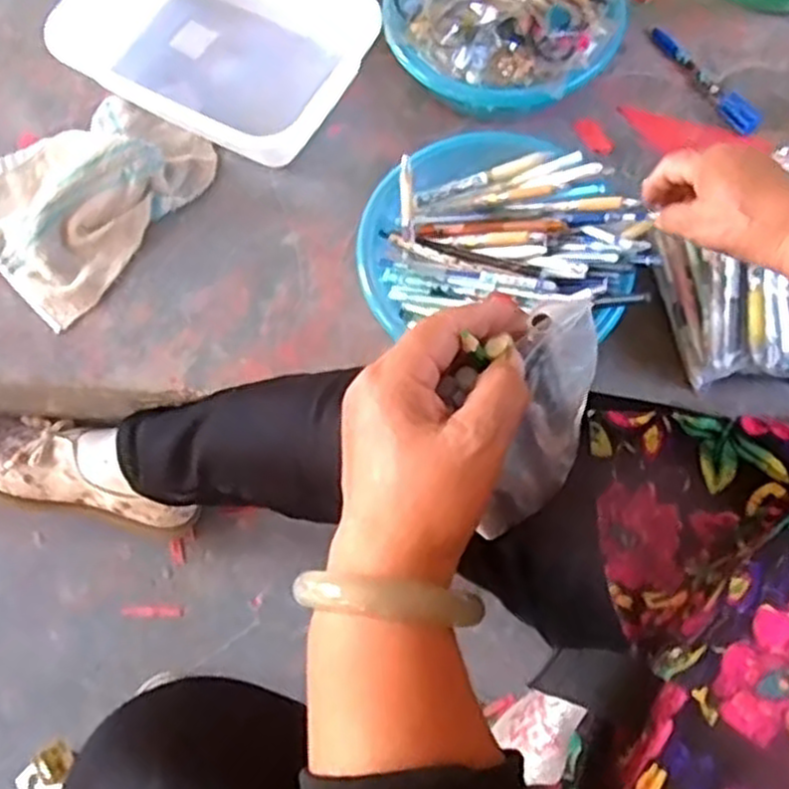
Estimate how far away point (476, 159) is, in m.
0.63
